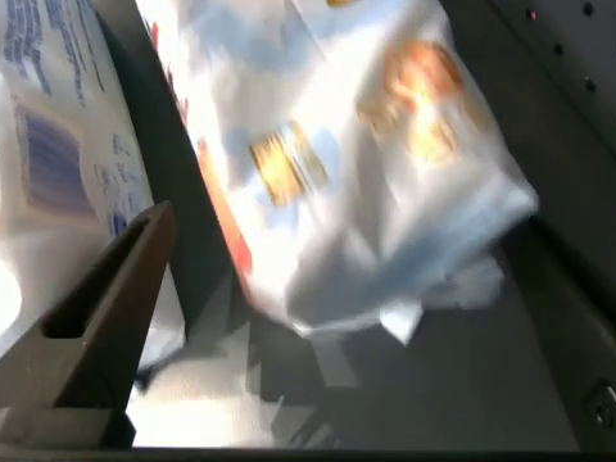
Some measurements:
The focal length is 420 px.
the spot at pixel column 573, row 159 depth estimate: 19.8 centimeters
the spot at pixel column 76, row 190 distance to camera: 11.5 centimeters
camera proximity the spot at pixel column 466, row 356 vs the spot at pixel column 528, row 141: the spot at pixel column 466, row 356
